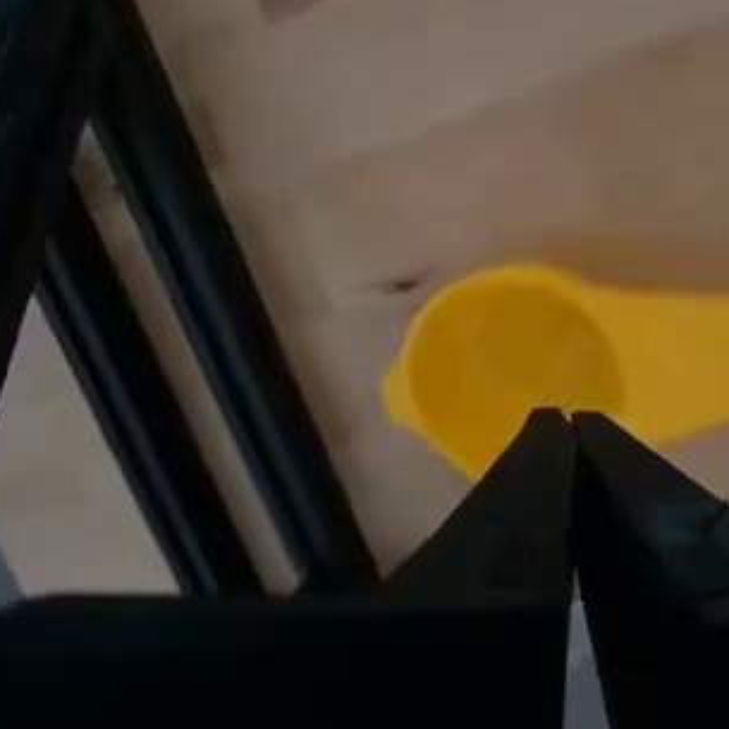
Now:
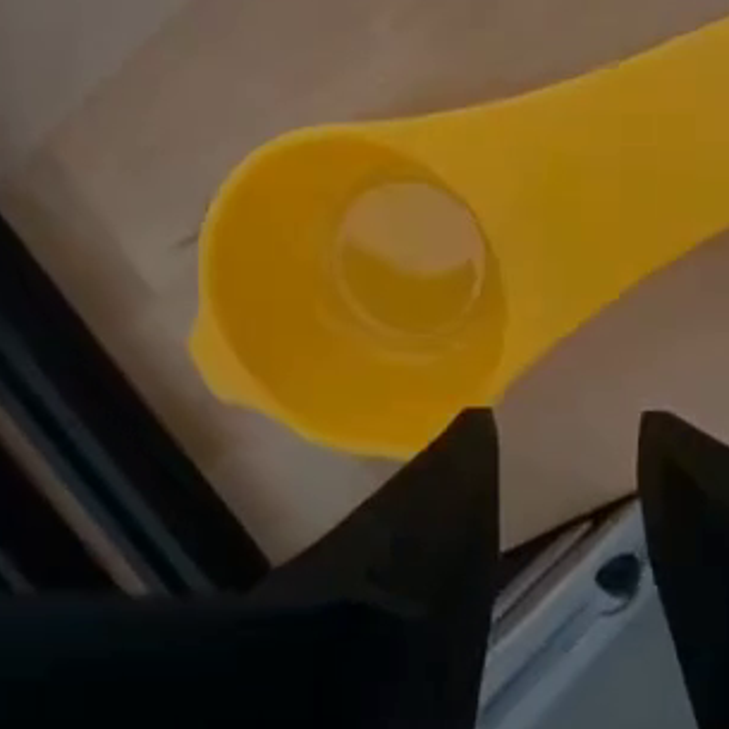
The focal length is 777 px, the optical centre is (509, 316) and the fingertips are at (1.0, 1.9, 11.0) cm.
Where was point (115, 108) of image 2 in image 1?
[350, 179]
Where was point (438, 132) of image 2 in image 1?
[611, 303]
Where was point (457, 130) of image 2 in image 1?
[625, 306]
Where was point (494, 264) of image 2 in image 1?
[619, 388]
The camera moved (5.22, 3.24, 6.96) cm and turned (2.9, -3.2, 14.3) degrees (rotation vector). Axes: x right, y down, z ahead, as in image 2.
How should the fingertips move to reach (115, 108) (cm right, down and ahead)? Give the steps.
In image 1: (350, 179)
Lens distortion: small
Corrected for the turn = (350, 179) rotated by (-2.9, 3.2, -14.3) degrees = (372, 257)
Shift in x = 372 - 115 = 257 px
Pixels from centre = 372 - 509 = -137 px
Depth = (focal length × move right - pixels from centre × move ahead) / shift = (777 × 5.22 - (-137) × 6.96) / 257 = (4055.94 - (-953.52)) / 257 = 5009.46 / 257 = 19.5 cm
Right of the camera = (x - centre x) × depth / focal length = (115 - 509) × 19.5 / 777 = -9.9 cm
Down from the camera = (y - centre y) × depth / focal length = (108 - 316) × 19.5 / 777 = -5.2 cm
Offset = (right, down, depth) - fingertips = (-9.9, -5.2, 19.5) - (1.0, 1.9, 11.0) = (-10.9, -7.1, 8.5) cm
Would the fingertips close on that exact spot? no
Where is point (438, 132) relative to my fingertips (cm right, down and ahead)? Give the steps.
In image 1: (611, 303)
Lens distortion: small
Corrected for the turn = (611, 303) rotated by (-2.9, 3.2, -14.3) degrees = (653, 312)
Shift in x = 653 - 438 = 215 px
Pixels from centre = 653 - 509 = 144 px
Depth = (focal length × move right - pixels from centre × move ahead) / shift = (777 × 5.22 - 144 × 6.96) / 215 = (4055.94 - 1002.24) / 215 = 3053.7 / 215 = 14.2 cm
Right of the camera = (x - centre x) × depth / focal length = (438 - 509) × 14.2 / 777 = -1.3 cm
Down from the camera = (y - centre y) × depth / focal length = (132 - 316) × 14.2 / 777 = -3.4 cm
Offset = (right, down, depth) - fingertips = (-1.3, -3.4, 14.2) - (1.0, 1.9, 11.0) = (-2.3, -5.3, 3.2) cm
Would the fingertips close on that exact spot? no
